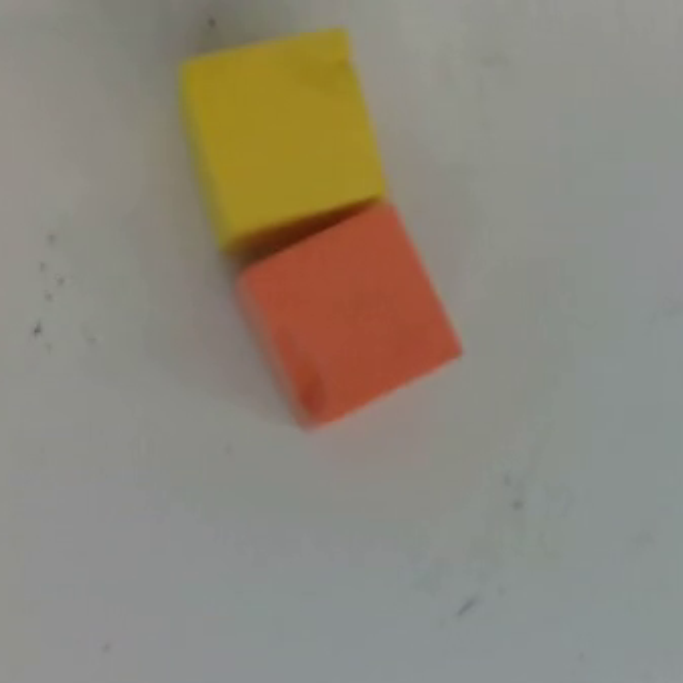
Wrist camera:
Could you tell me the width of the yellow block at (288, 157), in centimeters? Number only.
4.0
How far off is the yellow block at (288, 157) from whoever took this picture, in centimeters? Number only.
28.4
